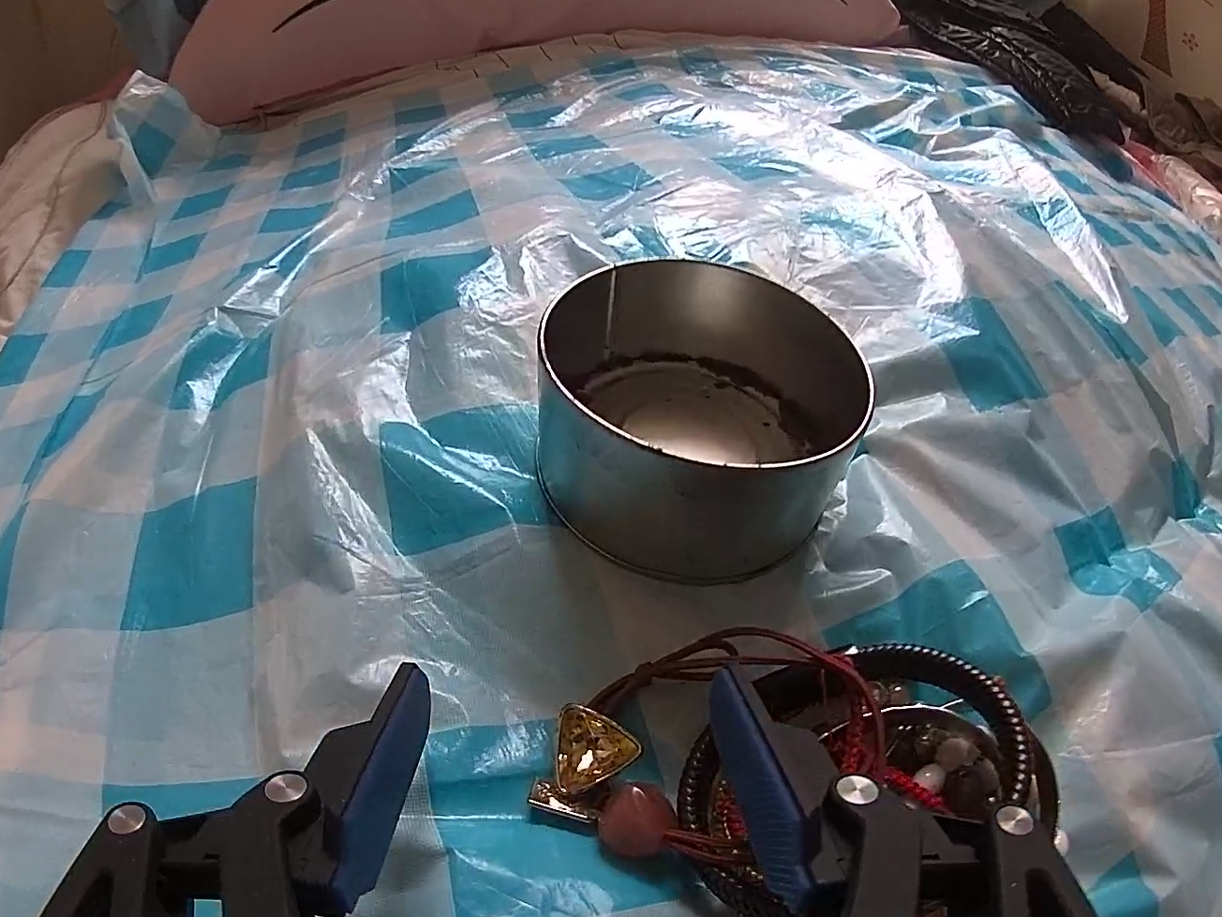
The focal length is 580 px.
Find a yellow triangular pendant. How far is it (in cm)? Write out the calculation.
Pixel: (593, 749)
Edges: (556, 748), (639, 755)
Size in the image = √((639 − 556)² + (755 − 748)²) = 83 px
Actual size ≈ 1.9 cm
Distance from the camera = focal length × actual size ÷ size in the image = 580 × 1.9 ÷ 83 = 13.3 cm
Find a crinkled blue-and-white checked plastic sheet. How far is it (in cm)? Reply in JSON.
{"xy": [239, 474], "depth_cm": 19.4}
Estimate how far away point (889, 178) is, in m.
0.272
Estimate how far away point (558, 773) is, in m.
0.125
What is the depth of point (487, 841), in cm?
11.2
